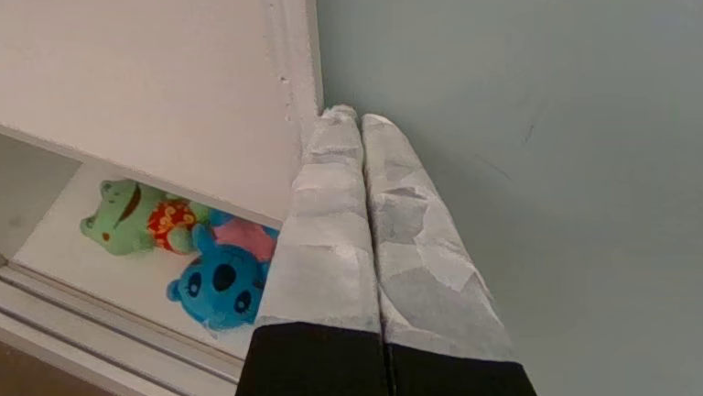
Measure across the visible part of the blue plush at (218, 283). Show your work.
True size: about 11.4 cm
Opposite edges: (202, 323), (235, 246)
Size in pixels = sqrt((235 - 202)^2 + (323 - 246)^2) = 84 px
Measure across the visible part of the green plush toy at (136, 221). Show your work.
True size: about 15.4 cm
Opposite edges: (99, 208), (194, 243)
Size in pixels = sqrt((194 - 99)^2 + (243 - 208)^2) = 101 px
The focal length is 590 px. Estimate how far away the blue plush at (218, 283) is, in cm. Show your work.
Distance from the camera = focal length * true size / size in pixels = 590 * 11.4 / 84 = 80.1 cm
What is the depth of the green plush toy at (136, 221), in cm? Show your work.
Distance from the camera = focal length * true size / size in pixels = 590 * 15.4 / 101 = 90.0 cm
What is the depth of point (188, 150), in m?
0.44
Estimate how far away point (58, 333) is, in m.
0.88
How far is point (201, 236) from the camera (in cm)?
86.2
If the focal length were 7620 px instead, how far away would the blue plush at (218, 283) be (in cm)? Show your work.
Distance from the camera = focal length * true size / size in pixels = 7620 * 11.4 / 84 = 1034.1 cm
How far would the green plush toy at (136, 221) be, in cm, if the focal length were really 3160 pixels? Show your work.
Distance from the camera = focal length * true size / size in pixels = 3160 * 15.4 / 101 = 481.8 cm
